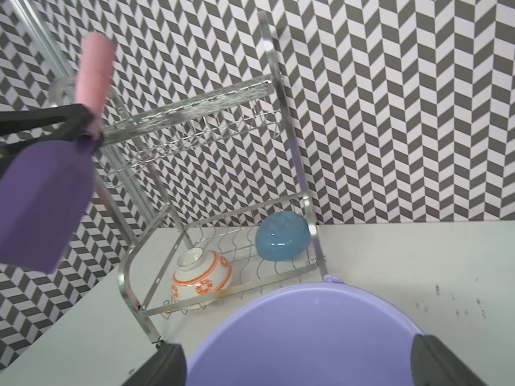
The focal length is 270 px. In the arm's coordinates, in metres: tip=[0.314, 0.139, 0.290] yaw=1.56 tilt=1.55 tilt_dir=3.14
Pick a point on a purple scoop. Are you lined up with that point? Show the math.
Purple scoop: at (34, 209)
Going straight down, the gripper lands: below the image
Gap right in the image ≈ -0.157 m
Gap up in the image ≈ 0.090 m
Image right, in the arm's axes = (cos(yaw), sin(yaw)) = (cos(1.56), sin(1.56)) = (0.011, 1.000)
Image up, in the arm's axes = (-sin(yaw), cos(yaw)) = (-1.000, 0.011)
Move = gap right × image right + gap up × image up = -0.157 × (0.011, 1.000) + 0.090 × (-1.000, 0.011) = (-0.092, -0.156) m
New position = tip + move = (0.314, 0.139) + (-0.092, -0.156) = (0.222, -0.017) m
Distance to move = √((-0.092)² + (-0.156)²) = 0.181 m
Lined up (within 0.02 m)? 0.181 ≥ 0.02, so no
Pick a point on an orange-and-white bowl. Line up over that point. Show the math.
Orange-and-white bowl: at (201, 276)
Going straight down, the gripper lands: below the image
Gap right in the image ≈ -0.199 m
Gap up in the image ≈ 0.281 m
Image right, in the arm's axes = (cos(yaw), sin(yaw)) = (cos(1.56), sin(1.56)) = (0.011, 1.000)
Image up, in the arm's axes = (-sin(yaw), cos(yaw)) = (-1.000, 0.011)
Move = gap right × image right + gap up × image up = -0.199 × (0.011, 1.000) + 0.281 × (-1.000, 0.011) = (-0.283, -0.196) m
New position = tip + move = (0.314, 0.139) + (-0.283, -0.196) = (0.031, -0.057) m
Distance to move = √((-0.283)² + (-0.196)²) = 0.344 m
Already lined up (within 0.02 m)? 0.344 ≥ 0.02, so no
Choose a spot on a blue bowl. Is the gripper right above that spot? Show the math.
Blue bowl: at (282, 235)
Going straight down, the gripper lands: below the image
Gap right in the image ≈ -0.060 m
Gap up in the image ≈ 0.347 m
Image right, in the arm's axes = (cos(yaw), sin(yaw)) = (cos(1.56), sin(1.56)) = (0.011, 1.000)
Image up, in the arm's axes = (-sin(yaw), cos(yaw)) = (-1.000, 0.011)
Move = gap right × image right + gap up × image up = -0.060 × (0.011, 1.000) + 0.347 × (-1.000, 0.011) = (-0.348, -0.056) m
New position = tip + move = (0.314, 0.139) + (-0.348, -0.056) = (-0.034, 0.083) m
Distance to move = √((-0.348)² + (-0.056)²) = 0.352 m
Lined up (within 0.02 m)? 0.352 ≥ 0.02, so no
